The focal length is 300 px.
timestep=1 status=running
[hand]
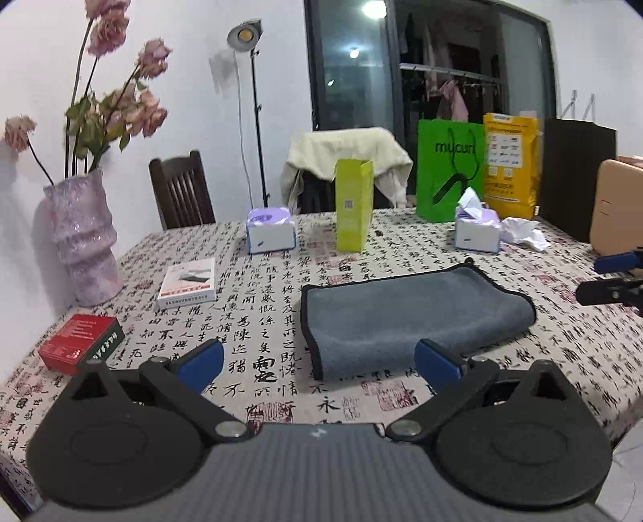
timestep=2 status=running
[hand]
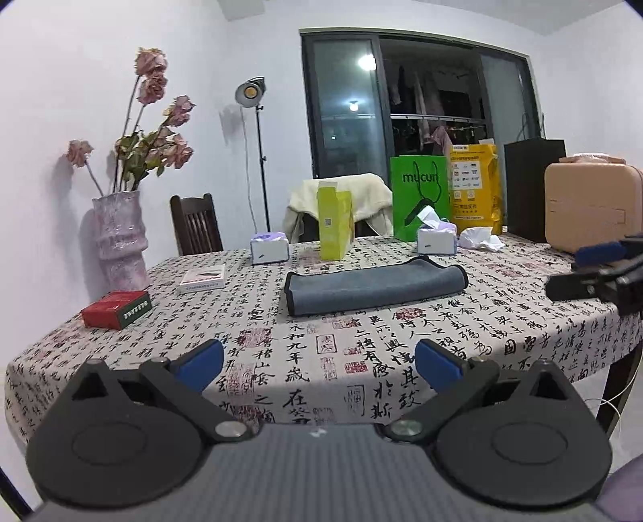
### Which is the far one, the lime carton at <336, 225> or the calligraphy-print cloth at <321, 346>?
The lime carton

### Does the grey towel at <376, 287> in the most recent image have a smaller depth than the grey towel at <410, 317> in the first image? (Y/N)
N

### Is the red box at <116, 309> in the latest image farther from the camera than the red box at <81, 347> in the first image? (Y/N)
Y

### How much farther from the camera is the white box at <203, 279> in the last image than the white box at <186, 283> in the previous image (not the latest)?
13.4 cm

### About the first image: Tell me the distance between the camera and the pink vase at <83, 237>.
Approx. 40.4 cm

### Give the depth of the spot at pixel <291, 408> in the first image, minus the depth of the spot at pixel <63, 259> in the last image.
-21.5 cm

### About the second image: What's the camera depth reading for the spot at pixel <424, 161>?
Approx. 87.1 cm

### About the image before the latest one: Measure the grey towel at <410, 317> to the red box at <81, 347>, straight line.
Approx. 43.0 cm

